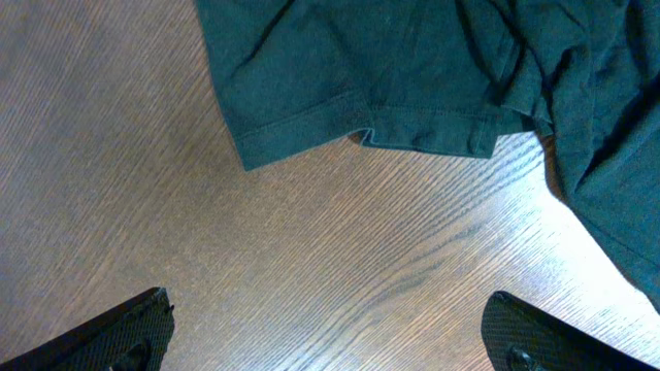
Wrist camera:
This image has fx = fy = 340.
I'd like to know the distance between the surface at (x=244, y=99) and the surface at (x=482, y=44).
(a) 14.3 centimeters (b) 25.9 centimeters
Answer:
(a)
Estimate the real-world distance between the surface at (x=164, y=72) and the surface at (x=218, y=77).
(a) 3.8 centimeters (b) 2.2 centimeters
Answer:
(a)
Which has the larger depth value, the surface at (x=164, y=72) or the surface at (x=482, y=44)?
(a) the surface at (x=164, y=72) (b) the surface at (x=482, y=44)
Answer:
(a)
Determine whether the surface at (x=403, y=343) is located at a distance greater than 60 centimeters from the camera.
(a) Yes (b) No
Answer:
(b)
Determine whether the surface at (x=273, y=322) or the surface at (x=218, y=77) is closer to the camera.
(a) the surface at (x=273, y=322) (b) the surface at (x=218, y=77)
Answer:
(b)
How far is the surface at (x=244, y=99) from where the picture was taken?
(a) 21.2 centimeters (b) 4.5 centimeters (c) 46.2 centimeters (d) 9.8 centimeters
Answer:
(a)
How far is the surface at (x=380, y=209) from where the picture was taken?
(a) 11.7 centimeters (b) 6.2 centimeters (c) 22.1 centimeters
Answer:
(c)
